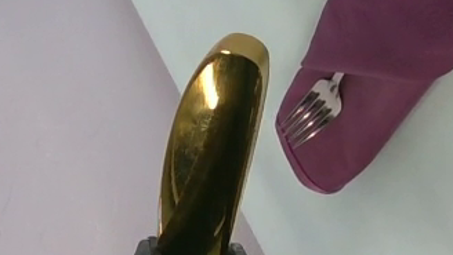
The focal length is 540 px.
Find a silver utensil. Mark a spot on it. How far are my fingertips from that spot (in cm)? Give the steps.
Where the fingertips would meet: pixel (199, 251), depth: about 14.9 cm
Silver utensil: pixel (318, 106), depth: about 38.2 cm
Ahead = object depth - fingertip depth = 38.2 - 14.9 = 23.3 cm
Right of the fingertips: about 8.2 cm
Down from the fingertips: about -7.6 cm
Distance = sqrt(ahead^2 + right^2 + down^2) = sqrt(23.3^2 + 8.2^2 + (-7.6)^2) = 25.8 cm
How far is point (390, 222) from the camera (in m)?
0.403
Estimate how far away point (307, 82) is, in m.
0.380
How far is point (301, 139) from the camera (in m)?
0.406
